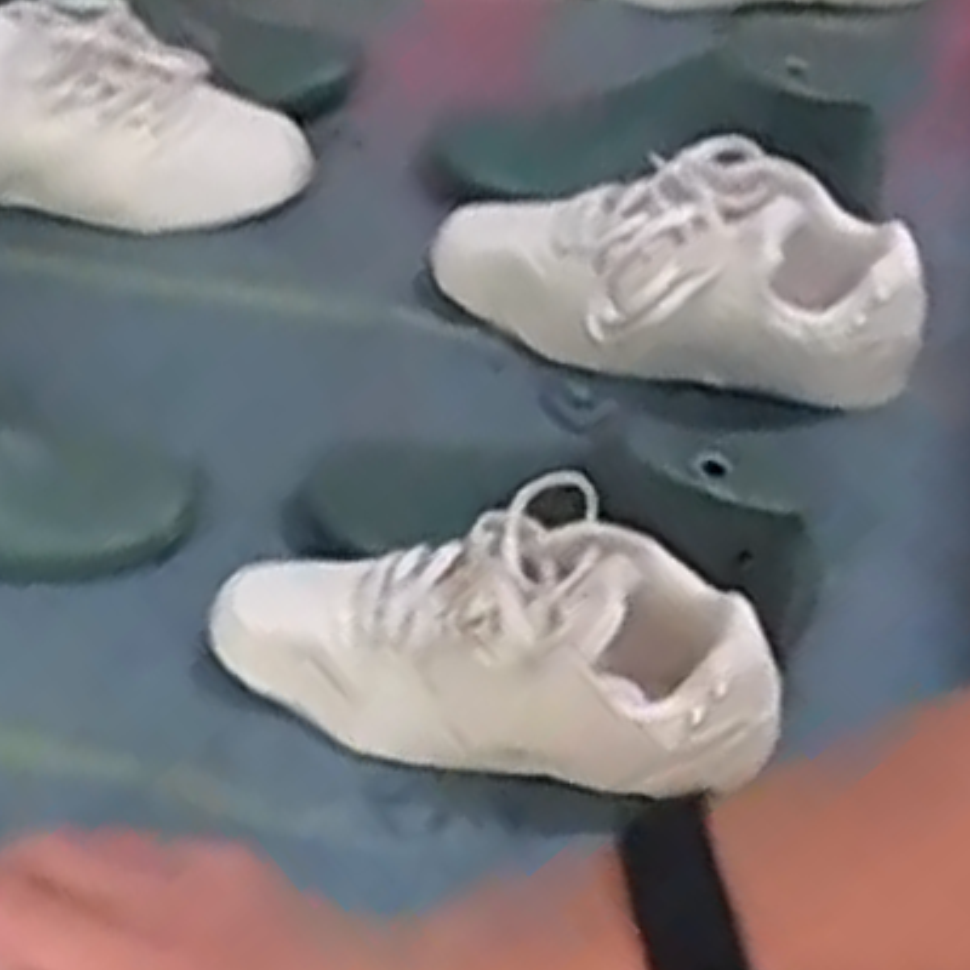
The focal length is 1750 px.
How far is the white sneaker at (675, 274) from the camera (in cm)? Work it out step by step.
Opposite edges: (436, 234), (927, 312)
True size parallel to the image plane ~ 27.0 cm
Size in pixels = sqrt((927 - 436)**2 + (312 - 234)**2) = 497 px
Distance from the camera = focal length * true size / size in pixels = 1750 * 27.0 / 497 = 95.1 cm
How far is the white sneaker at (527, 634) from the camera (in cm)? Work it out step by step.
Opposite edges: (209, 608), (782, 691)
True size parallel to the image plane ~ 26.2 cm
Size in pixels = sqrt((782 - 209)**2 + (691 - 608)**2) = 579 px
Distance from the camera = focal length * true size / size in pixels = 1750 * 26.2 / 579 = 79.2 cm
